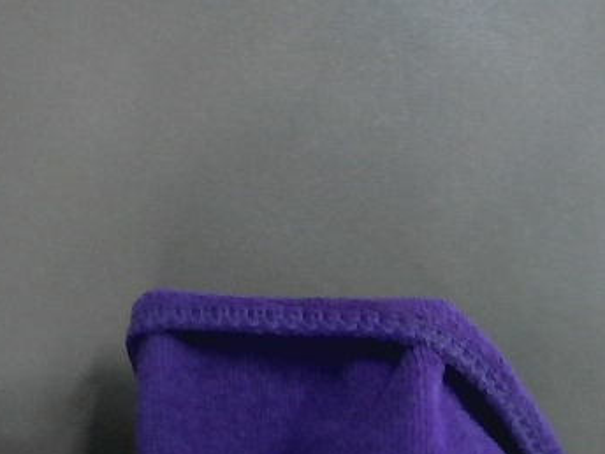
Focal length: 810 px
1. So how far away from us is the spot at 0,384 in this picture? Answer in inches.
The depth of the spot at 0,384 is 8.1 in.
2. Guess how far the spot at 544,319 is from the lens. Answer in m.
The spot at 544,319 sits 0.234 m from the camera.
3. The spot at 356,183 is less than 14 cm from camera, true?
nope
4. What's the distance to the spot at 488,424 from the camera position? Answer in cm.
The z-distance from the camera to the spot at 488,424 is 18.7 cm.
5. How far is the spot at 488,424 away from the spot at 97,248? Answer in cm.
The spot at 488,424 and the spot at 97,248 sit about 10.7 cm from each other.
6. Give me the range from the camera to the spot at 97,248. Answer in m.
From where the picture was taken, the spot at 97,248 is about 0.215 m away.
